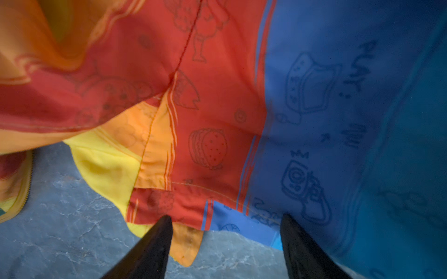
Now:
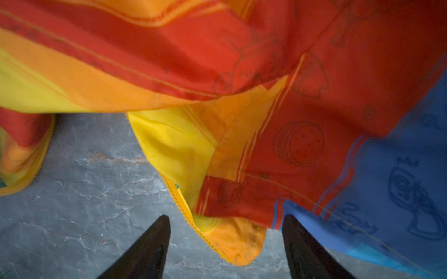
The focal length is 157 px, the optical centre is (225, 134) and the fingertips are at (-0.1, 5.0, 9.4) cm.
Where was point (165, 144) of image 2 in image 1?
[98, 164]
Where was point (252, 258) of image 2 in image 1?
[192, 258]
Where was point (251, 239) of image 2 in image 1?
[187, 241]
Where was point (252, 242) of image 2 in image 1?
[187, 244]
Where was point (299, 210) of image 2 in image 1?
[227, 209]
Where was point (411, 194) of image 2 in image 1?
[303, 184]
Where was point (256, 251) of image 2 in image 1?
[194, 251]
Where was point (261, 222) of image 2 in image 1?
[194, 225]
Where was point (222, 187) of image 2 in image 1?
[152, 196]
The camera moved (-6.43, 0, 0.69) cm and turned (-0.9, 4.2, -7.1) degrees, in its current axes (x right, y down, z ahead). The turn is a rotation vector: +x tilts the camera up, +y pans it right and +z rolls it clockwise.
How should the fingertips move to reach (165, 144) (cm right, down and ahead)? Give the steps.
Match in image 1: (98, 164)
Lens distortion: small
With the camera's turn undone = (98, 164) rotated by (0.9, -4.2, 7.1) degrees = (75, 146)
Disparity in x = 75 - 165 = -90 px
Pixels from centre = 75 - 225 = -150 px
Depth = (focal length × move right - pixels from centre × move ahead) / disparity = (157 × (-6.43) - (-150) × 0.69) / (-90) = (-1009.51 - (-103.5)) / (-90) = -906.01 / (-90) = 10.1 cm
Right of the camera = (x - centre x) × depth / focal length = (165 - 225) × 10.1 / 157 = -3.9 cm
Down from the camera = (y - centre y) × depth / focal length = (144 - 134) × 10.1 / 157 = 0.6 cm
From the fingertips = (right, down, depth) - fingertips = (-3.9, 0.6, 10.1) - (-0.1, 5.0, 9.4) = (-3.8, -4.4, 0.7) cm
Between the fingers? no
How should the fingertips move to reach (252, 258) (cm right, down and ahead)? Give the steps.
Match in image 1: (192, 258)
Lens distortion: small
With the camera's turn undone = (192, 258) rotated by (0.9, -4.2, 7.1) degrees = (165, 251)
Disparity in x = 165 - 252 = -87 px
Pixels from centre = 165 - 225 = -60 px
Depth = (focal length × move right - pixels from centre × move ahead) / disparity = (157 × (-6.43) - (-60) × 0.69) / (-87) = (-1009.51 - (-41.4)) / (-87) = -968.11 / (-87) = 11.1 cm
Right of the camera ≈ 1.9 cm
Down from the camera ≈ 8.2 cm
From the fingertips = (right, down, depth) - fingertips = (1.9, 8.2, 11.1) - (-0.1, 5.0, 9.4) = (2.0, 3.2, 1.7) cm
Between the fingers? no
